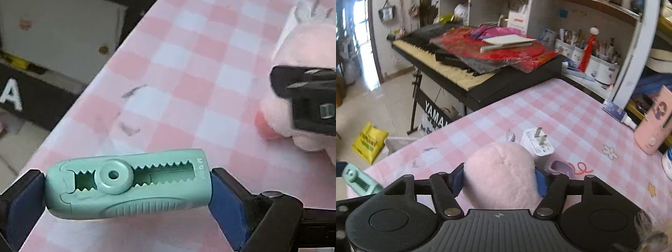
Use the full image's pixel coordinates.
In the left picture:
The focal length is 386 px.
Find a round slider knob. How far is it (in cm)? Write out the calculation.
Location: (113, 176)
Endpoints: (94, 176), (133, 176)
Size in the image = 133 - 94 = 39 px
Actual size ≈ 1.4 cm
Distance = focal length × actual size / size in the image = 386 × 1.4 / 39 = 13.9 cm
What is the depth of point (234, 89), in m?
0.291
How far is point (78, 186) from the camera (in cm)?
14.0
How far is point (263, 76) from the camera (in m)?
0.304
